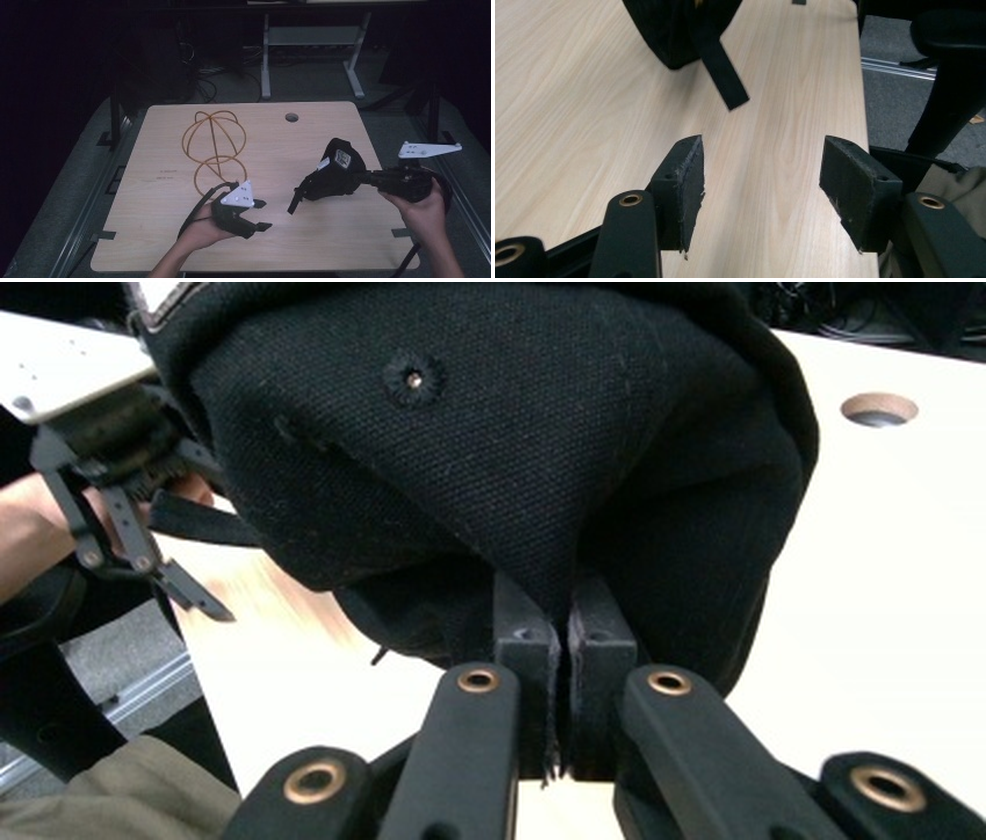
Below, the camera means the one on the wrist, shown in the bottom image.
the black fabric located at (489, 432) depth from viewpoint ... 74 millimeters
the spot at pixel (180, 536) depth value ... 317 millimeters
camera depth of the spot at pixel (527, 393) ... 74 millimeters
